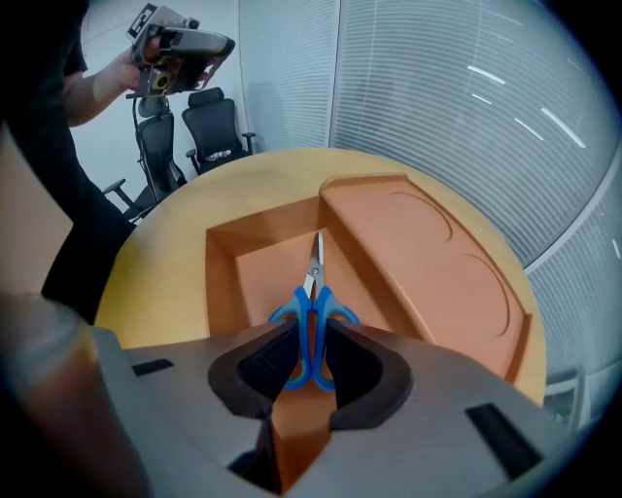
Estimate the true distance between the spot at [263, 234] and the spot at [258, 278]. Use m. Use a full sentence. As the crow flies, the spot at [263, 234] to the spot at [258, 278] is 0.052 m.
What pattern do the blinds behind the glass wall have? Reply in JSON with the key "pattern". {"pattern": "horizontal stripes"}
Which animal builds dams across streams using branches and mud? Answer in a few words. The beaver
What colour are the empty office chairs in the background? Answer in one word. Black
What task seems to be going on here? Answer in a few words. Picking up or placing scissors
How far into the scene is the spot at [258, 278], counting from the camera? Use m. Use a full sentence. In this image, the depth of the spot at [258, 278] is roughly 0.160 m.
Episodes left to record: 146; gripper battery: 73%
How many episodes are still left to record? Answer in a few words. 146 episodes
